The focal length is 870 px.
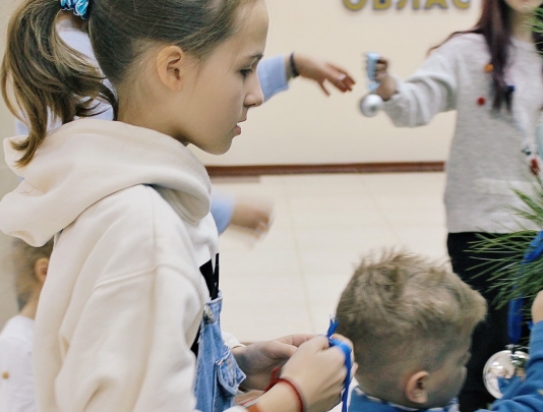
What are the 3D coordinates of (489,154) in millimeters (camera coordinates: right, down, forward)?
(528, -125, 2109)

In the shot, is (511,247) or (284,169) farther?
(284,169)

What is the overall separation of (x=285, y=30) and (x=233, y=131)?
19.6 ft

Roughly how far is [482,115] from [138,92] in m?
1.35

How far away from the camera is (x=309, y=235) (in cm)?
521

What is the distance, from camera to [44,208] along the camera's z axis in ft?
2.84

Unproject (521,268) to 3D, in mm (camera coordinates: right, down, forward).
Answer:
(234, 58, 815)

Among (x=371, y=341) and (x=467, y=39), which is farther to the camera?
(x=467, y=39)

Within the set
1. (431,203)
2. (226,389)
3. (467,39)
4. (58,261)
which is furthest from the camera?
(431,203)

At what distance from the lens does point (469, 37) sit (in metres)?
2.18

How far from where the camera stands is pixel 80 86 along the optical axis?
962 millimetres

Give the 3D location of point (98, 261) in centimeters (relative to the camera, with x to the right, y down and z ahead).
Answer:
(-16, 5, 80)

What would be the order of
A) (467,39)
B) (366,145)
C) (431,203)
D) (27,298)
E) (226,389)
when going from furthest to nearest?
(366,145)
(431,203)
(467,39)
(27,298)
(226,389)

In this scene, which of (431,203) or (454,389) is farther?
(431,203)

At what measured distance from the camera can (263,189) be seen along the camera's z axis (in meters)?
6.41

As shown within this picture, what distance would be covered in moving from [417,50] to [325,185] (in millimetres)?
1290

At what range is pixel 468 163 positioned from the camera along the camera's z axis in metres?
2.13

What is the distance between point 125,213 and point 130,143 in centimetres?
10

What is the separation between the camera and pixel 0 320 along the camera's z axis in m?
2.55

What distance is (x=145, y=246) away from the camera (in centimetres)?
79

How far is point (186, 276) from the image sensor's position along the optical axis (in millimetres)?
806

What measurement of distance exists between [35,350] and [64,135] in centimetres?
22

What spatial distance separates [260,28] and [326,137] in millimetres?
6051
